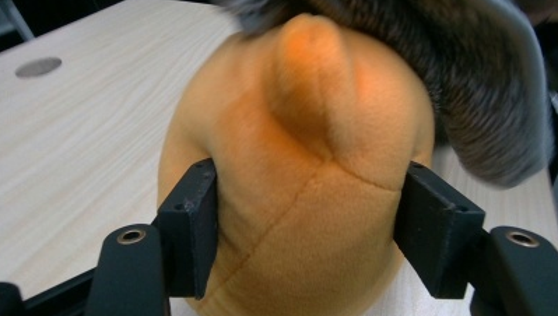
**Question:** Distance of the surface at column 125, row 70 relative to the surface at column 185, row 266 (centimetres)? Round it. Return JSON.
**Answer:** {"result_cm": 34}

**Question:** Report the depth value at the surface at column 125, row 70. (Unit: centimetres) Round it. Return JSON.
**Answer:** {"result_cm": 35}

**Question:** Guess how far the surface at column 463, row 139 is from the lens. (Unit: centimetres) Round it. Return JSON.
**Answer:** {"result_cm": 13}

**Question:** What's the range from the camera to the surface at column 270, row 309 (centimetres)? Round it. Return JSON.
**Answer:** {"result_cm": 8}

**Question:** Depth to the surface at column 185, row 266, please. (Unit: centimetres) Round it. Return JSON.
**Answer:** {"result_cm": 7}

